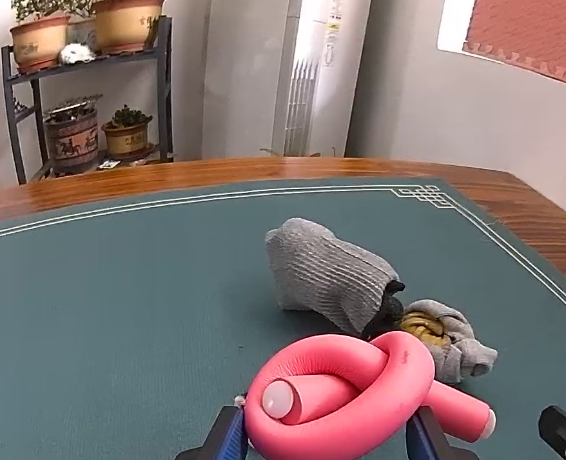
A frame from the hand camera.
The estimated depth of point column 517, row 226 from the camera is 478 millimetres.
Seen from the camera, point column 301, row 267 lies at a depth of 261 millimetres.
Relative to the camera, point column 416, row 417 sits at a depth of 95 millimetres.
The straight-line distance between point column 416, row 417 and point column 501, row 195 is 597 millimetres.
